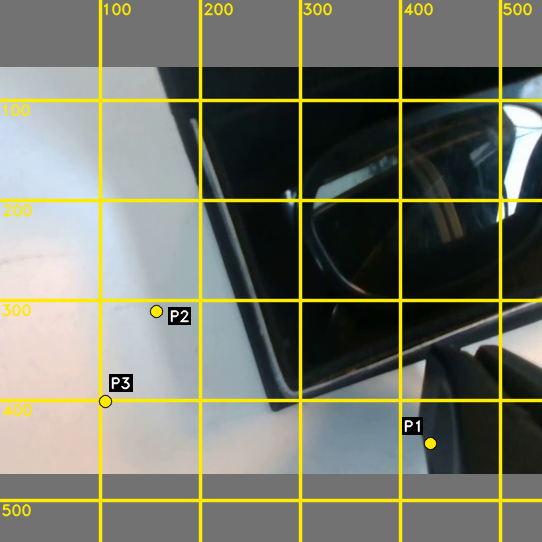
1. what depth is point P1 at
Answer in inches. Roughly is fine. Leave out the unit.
4
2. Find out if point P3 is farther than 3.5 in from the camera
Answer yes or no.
Yes
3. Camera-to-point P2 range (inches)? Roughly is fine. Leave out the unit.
6
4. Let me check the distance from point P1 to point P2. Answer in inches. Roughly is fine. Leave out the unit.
3
